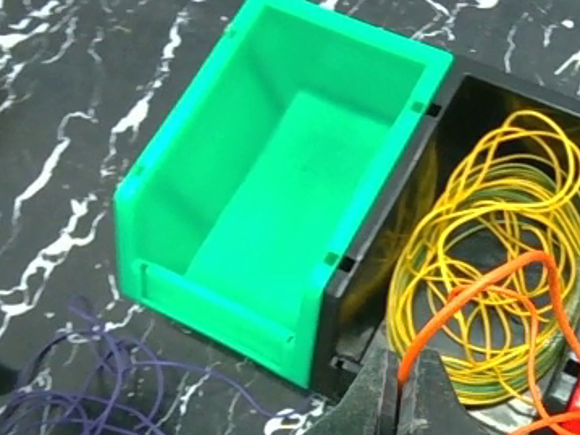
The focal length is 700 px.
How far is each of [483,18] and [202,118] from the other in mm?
197

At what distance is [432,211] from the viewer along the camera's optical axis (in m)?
0.352

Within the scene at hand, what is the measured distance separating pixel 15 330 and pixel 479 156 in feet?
0.965

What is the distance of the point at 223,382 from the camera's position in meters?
0.404

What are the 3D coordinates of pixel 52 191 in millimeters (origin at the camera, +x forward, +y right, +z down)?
(490, -147, -15)

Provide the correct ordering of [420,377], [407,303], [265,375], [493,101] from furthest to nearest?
1. [265,375]
2. [407,303]
3. [493,101]
4. [420,377]

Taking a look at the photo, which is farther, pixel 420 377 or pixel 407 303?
pixel 407 303

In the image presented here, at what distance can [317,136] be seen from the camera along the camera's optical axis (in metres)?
0.447

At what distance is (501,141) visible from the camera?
1.200 ft

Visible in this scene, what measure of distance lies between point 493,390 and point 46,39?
39.7 cm

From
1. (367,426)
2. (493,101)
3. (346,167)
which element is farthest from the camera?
(346,167)

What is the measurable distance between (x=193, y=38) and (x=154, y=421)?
25.8 centimetres

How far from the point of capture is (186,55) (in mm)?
507

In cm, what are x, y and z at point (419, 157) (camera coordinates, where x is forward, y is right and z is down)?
(33.7, 6.3, -2.9)

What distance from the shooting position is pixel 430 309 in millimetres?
379

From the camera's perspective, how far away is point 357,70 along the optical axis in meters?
0.402

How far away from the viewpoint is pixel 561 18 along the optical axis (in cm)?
43.8

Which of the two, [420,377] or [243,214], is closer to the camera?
[420,377]

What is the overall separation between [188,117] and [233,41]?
0.049 meters

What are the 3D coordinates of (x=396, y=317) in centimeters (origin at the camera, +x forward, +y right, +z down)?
(36.0, 5.6, 5.2)

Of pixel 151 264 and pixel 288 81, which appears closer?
pixel 151 264

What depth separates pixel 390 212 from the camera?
32.9cm

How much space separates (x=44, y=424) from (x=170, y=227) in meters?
0.136
